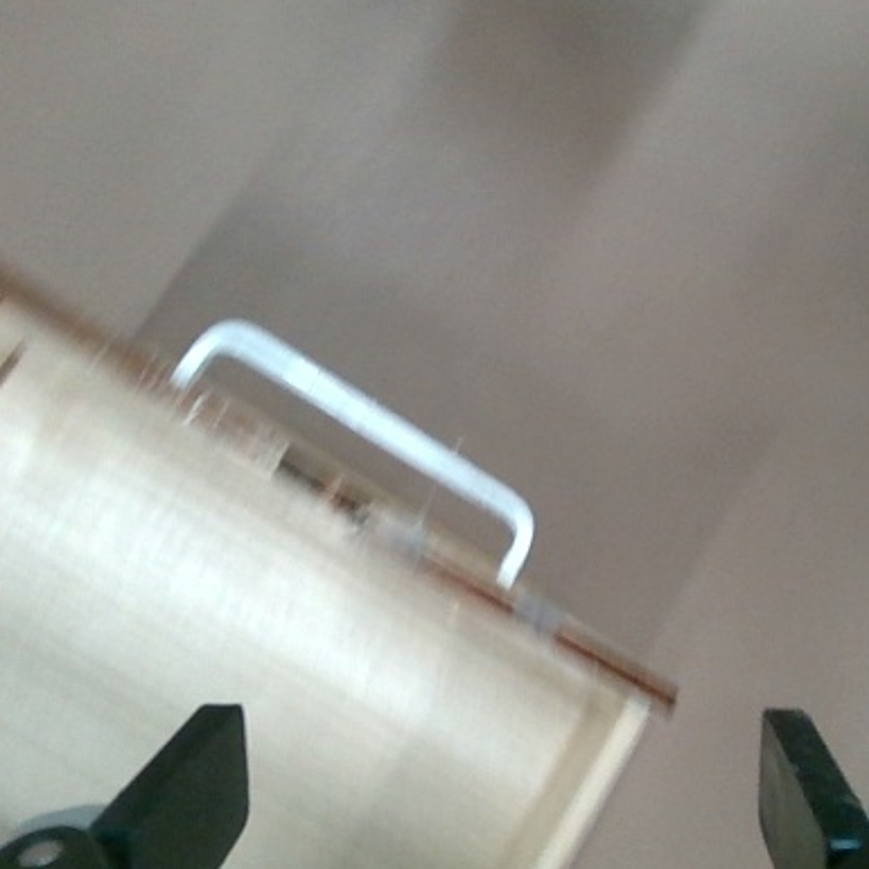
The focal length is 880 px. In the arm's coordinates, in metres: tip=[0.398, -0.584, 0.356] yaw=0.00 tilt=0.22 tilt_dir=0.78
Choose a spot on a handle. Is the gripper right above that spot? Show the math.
Handle: pixel (242, 341)
Going straight down, the gripper lands at: (447, 573)
Offset right in the picture ≈ -0.115 m
Offset up in the picture ≈ 0.137 m
Picture right, in the arm's axes = (cos(yaw), sin(yaw)) = (cos(0.00), sin(0.00)) = (1.000, 0.000)
Picture up, in the arm's axes = (-sin(yaw), cos(yaw)) = (0.000, 1.000)
Move = offset right · picture right + offset up · picture up = -0.115 · (1.000, 0.000) + 0.137 · (0.000, 1.000) = (-0.115, 0.137) m
Target = tip + move = (0.398, -0.584) + (-0.115, 0.137) = (0.283, -0.447) m
Distance to move = √((-0.115)² + 0.137²) = 0.179 m
Lined up (within 0.02 m)? 0.179 ≥ 0.02, so no
